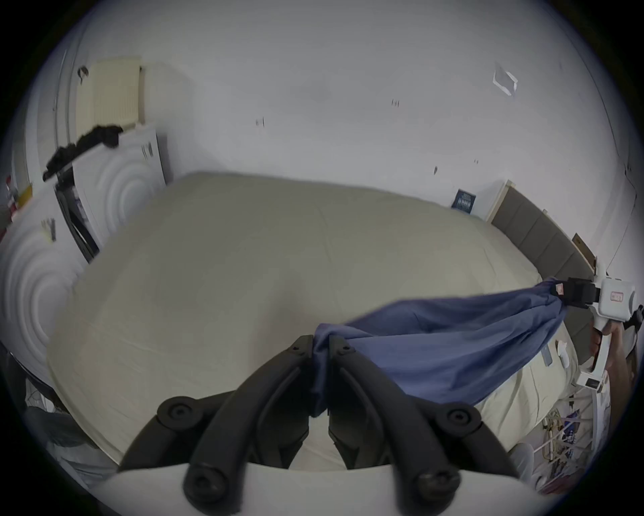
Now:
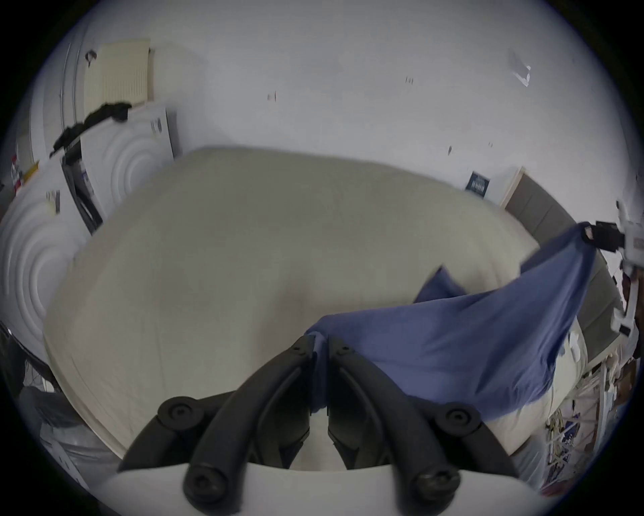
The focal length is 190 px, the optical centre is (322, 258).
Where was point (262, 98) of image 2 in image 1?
[250, 124]
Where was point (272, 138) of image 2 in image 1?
[261, 164]
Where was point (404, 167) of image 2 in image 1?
[390, 188]
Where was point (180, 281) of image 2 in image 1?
[182, 321]
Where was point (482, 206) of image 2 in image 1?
[468, 222]
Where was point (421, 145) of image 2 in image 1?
[407, 167]
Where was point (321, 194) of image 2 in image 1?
[309, 228]
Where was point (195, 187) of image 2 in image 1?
[188, 220]
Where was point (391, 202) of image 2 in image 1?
[376, 231]
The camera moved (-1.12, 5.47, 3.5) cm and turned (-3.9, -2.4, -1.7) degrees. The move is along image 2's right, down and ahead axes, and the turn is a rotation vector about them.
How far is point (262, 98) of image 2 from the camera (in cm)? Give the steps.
Same point in image 1: (250, 124)
Lens distortion: too large to triangulate
Depth by eye ≈ 68.8 cm
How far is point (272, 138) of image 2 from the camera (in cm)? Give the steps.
Same point in image 1: (261, 164)
Lens distortion: too large to triangulate
Depth by eye ≈ 84.0 cm
